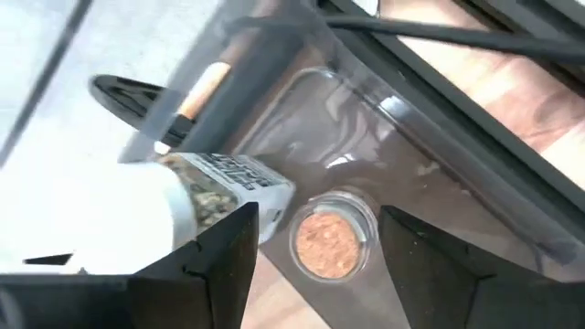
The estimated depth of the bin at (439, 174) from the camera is 6.7 in.
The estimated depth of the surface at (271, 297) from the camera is 8.3 in.
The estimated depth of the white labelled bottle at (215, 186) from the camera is 4.6 in.
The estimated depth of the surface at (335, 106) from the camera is 7.4 in.
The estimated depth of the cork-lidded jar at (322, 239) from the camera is 5.4 in.
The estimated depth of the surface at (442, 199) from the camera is 6.7 in.
